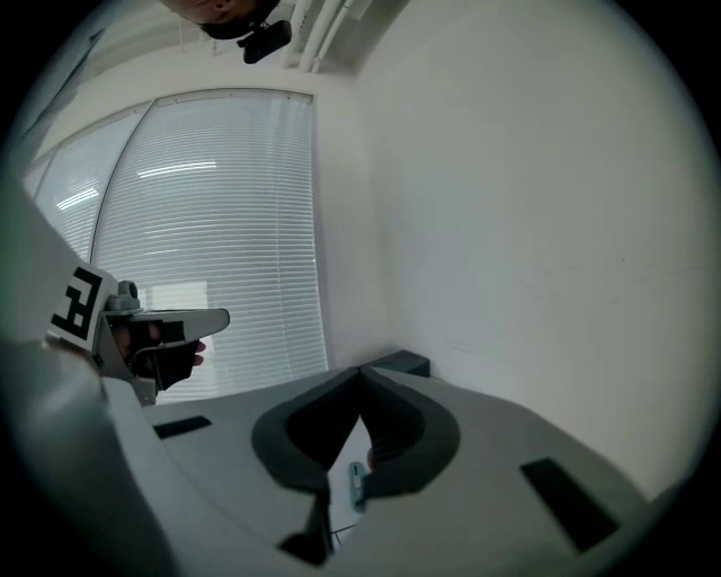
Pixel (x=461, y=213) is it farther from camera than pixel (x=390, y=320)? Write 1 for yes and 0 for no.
0
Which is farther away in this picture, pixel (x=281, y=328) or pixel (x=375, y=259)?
pixel (x=375, y=259)
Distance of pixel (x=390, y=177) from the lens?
64.3 cm
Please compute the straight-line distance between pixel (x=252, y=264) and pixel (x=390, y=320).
61.4 cm
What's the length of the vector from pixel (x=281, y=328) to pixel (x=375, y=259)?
49.5 cm
